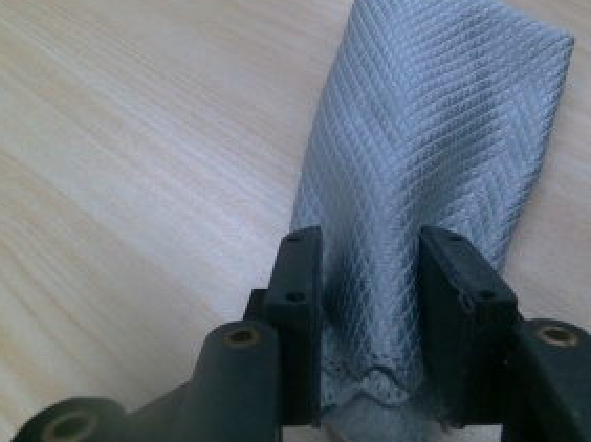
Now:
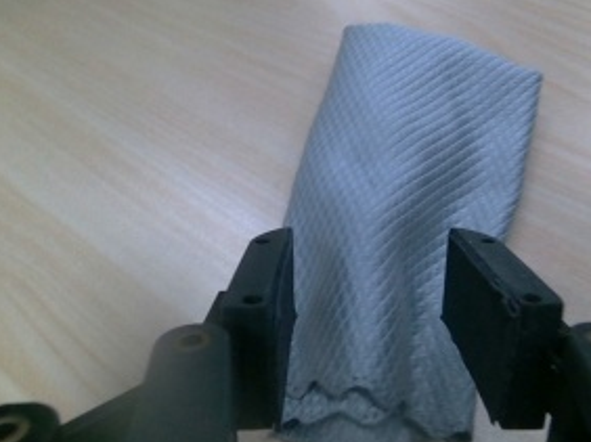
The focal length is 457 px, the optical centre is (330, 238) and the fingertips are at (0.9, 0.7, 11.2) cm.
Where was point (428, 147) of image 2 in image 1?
[450, 106]
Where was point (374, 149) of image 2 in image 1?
[392, 103]
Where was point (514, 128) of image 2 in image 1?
[540, 94]
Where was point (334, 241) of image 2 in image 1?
[351, 205]
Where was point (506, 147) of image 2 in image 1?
[529, 114]
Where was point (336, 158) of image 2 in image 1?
[352, 114]
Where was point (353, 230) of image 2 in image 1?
[370, 190]
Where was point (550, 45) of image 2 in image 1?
[571, 5]
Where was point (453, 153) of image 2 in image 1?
[475, 116]
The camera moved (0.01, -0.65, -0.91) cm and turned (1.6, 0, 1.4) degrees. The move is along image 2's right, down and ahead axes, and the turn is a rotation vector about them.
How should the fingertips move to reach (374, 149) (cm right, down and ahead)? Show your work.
Same point in image 1: (392, 103)
Lens distortion: small
With the camera's turn undone = (392, 103) rotated by (-1.6, 0, -1.4) degrees = (388, 115)
Parallax in y = 115 - 149 = -34 px
Pixels from centre = 115 - 238 = -123 px
Depth = (focal length × move down - pixels from centre × move ahead) / parallax = (457 × (-0.65) - (-123) × (-0.91)) / (-34) = (-297.05 - 111.93) / (-34) = -408.98 / (-34) = 12.0 cm
Right of the camera = (x - centre x) × depth / focal length = (374 - 330) × 12.0 / 457 = 1.2 cm
Down from the camera = (y - centre y) × depth / focal length = (149 - 238) × 12.0 / 457 = -2.3 cm
From the fingertips = (right, down, depth) - fingertips = (1.2, -2.3, 12.0) - (0.9, 0.7, 11.2) = (0.3, -3.0, 0.8) cm
Between the fingers? no
